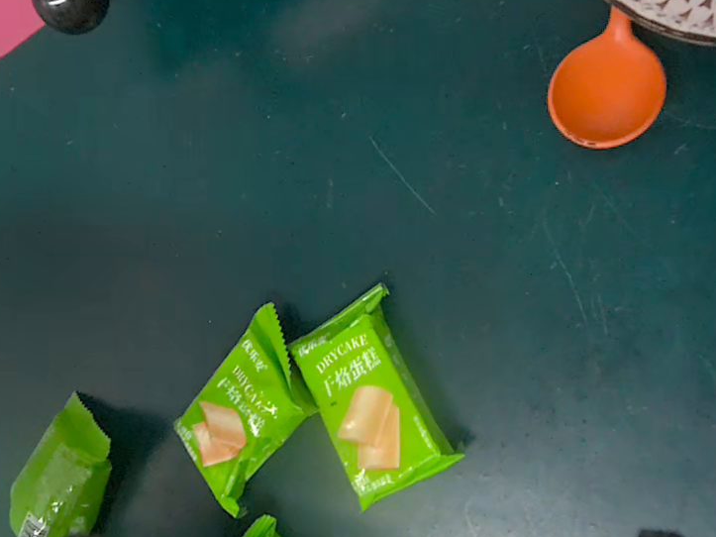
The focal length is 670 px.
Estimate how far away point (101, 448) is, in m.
0.33
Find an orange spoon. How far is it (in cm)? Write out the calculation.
Position in the image: (607, 82)
Endpoints: (570, 51), (647, 127)
Size in the image = √((647 − 570)² + (127 − 51)²) = 108 px
Real size ≈ 4.0 cm
Distance from the camera = focal length × real size / size in the image = 670 × 4.0 / 108 = 24.8 cm
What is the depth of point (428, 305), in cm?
28.6
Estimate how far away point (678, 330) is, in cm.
24.7
